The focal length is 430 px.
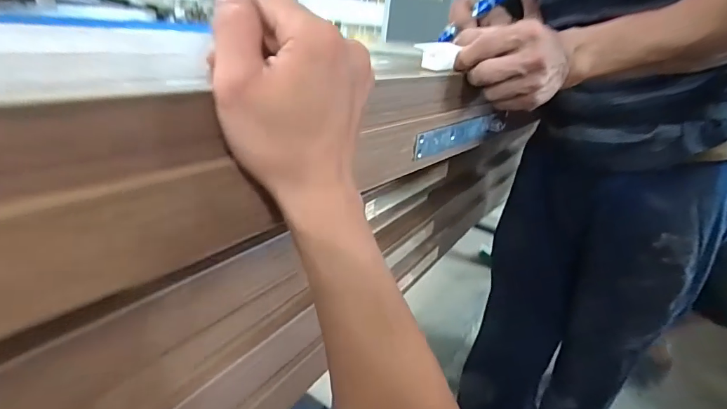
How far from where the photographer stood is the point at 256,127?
216mm

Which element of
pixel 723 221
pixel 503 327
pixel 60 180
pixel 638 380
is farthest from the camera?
pixel 638 380

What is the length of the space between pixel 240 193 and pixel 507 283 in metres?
0.655

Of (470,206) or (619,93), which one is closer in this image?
(619,93)

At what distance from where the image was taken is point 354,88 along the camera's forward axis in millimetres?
237

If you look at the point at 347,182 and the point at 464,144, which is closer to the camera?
the point at 347,182

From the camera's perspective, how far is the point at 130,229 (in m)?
0.202

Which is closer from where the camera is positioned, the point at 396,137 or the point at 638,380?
the point at 396,137

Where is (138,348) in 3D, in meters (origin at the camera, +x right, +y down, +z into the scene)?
(-0.160, 0.102, 0.315)

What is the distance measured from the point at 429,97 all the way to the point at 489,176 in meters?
0.601

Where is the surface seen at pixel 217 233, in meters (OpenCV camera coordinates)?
(-0.081, 0.016, 0.243)

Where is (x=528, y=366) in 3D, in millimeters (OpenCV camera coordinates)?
(313, 306, 799)

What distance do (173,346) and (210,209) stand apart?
0.160m

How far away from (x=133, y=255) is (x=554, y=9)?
0.673m

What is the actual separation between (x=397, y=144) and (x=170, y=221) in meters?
0.213

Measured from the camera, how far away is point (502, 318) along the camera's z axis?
800mm

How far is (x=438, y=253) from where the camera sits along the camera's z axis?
0.767 m

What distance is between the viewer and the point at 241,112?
0.214 m

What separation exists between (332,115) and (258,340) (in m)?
0.253

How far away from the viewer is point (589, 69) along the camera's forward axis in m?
0.458

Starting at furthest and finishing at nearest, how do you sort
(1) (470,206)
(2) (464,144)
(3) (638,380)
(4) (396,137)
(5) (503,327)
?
(3) (638,380) > (1) (470,206) > (5) (503,327) > (2) (464,144) > (4) (396,137)

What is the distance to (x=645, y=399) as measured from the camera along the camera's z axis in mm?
1165

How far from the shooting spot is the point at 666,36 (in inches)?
17.56
